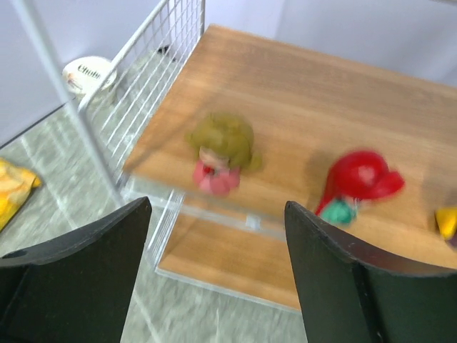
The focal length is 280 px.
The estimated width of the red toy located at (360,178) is 3 centimeters.
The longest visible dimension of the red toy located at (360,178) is 5 centimeters.
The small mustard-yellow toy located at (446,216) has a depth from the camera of 18 centimeters.
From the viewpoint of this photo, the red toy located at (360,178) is 15 centimeters away.
